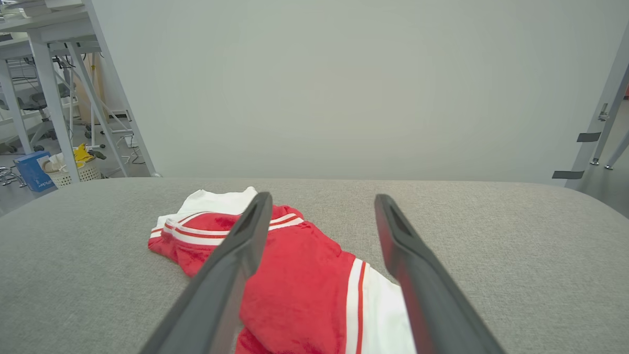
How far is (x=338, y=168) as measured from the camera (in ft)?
2.316

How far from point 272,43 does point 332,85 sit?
16.7 cm

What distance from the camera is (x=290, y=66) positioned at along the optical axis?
60.6 cm

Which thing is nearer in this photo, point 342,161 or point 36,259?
point 36,259

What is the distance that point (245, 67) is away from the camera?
62.9cm

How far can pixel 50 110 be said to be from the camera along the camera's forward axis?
0.990 meters

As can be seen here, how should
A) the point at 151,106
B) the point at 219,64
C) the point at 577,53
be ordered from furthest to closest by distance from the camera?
the point at 151,106
the point at 219,64
the point at 577,53

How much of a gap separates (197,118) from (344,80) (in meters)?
0.427

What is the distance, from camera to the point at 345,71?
0.583 meters

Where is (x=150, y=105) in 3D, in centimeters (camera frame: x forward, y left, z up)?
(74.6, 48.2, 20.9)

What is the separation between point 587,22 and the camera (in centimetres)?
44.5

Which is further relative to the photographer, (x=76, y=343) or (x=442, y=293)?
(x=76, y=343)

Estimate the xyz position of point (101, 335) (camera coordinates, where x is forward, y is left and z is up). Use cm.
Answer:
(22.9, 19.7, -14.7)

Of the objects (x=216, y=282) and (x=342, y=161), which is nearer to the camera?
(x=216, y=282)

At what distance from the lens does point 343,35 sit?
21.63 inches

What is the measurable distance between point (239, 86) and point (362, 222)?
1.630 feet

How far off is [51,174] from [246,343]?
171.9 centimetres

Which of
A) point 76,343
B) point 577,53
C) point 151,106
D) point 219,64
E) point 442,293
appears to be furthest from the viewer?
point 151,106

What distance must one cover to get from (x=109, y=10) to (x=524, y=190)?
3.279 ft

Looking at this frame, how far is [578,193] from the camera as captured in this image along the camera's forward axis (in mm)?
399

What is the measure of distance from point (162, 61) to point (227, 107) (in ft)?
0.680

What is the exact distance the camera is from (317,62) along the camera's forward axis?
1.928 feet

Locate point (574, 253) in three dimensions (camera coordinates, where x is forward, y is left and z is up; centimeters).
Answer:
(27.5, -28.9, -8.5)
